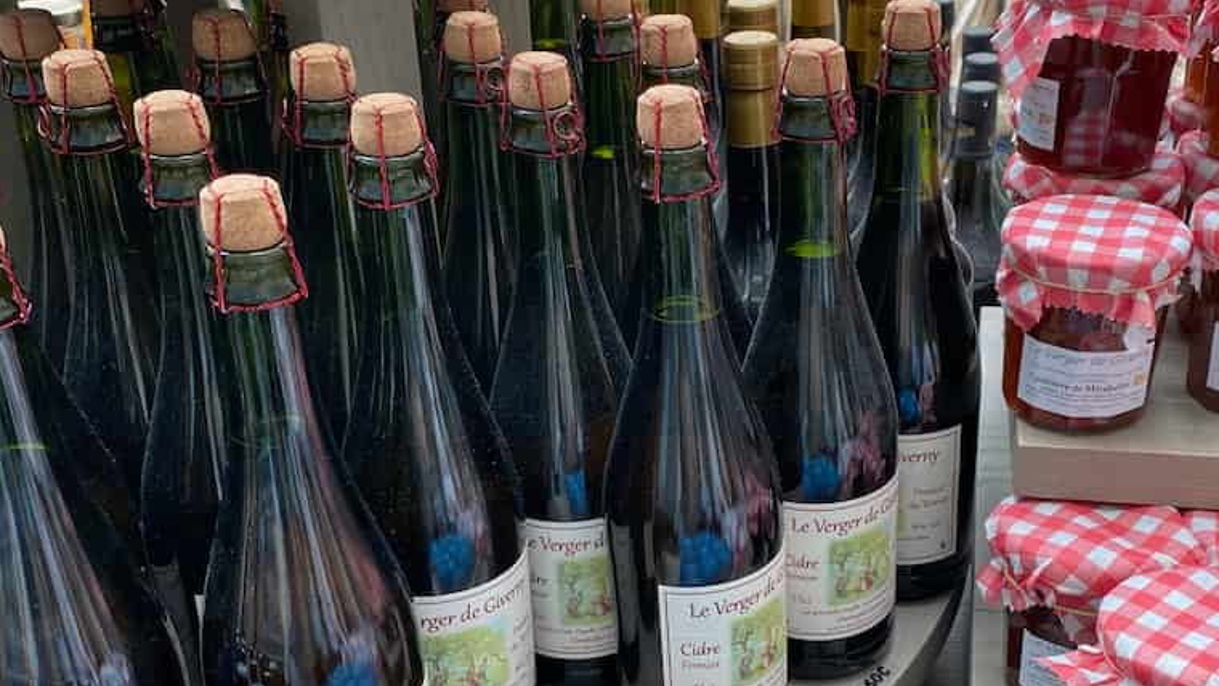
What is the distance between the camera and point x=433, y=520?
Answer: Maybe 791 millimeters.
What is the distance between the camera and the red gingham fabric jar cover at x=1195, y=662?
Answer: Maybe 730 millimeters.
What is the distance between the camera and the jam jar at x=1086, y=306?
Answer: Maybe 800 millimeters.
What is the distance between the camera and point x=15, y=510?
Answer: Maybe 676 millimeters.
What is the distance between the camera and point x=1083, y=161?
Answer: Maybe 897 millimeters.
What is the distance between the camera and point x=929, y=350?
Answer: Maybe 926 millimeters.
